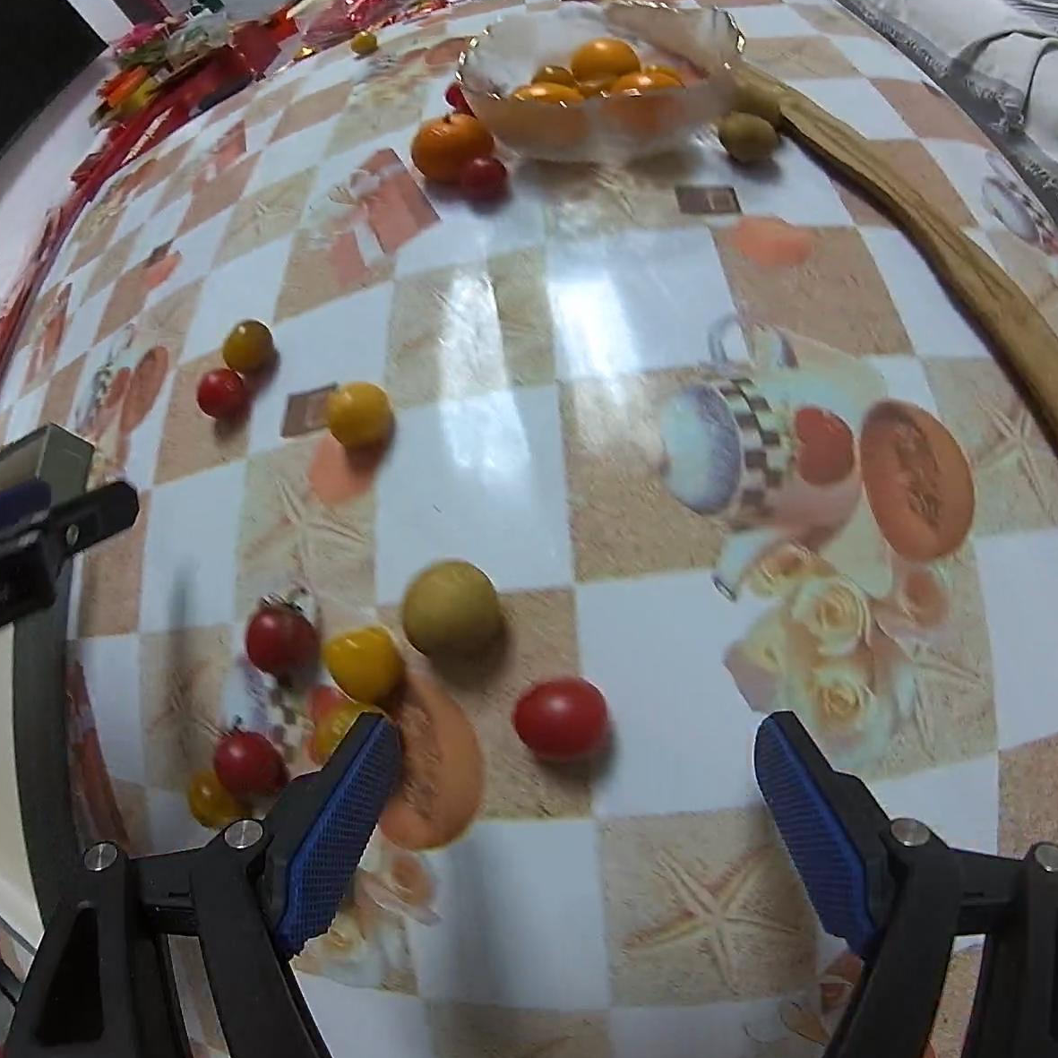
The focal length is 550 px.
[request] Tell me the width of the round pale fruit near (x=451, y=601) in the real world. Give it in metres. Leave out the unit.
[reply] 0.026
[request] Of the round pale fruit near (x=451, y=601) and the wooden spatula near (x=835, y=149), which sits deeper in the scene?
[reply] wooden spatula
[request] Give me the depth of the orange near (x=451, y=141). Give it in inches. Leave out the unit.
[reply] 6.9
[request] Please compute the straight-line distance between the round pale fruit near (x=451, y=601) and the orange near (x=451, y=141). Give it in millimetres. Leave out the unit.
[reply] 196
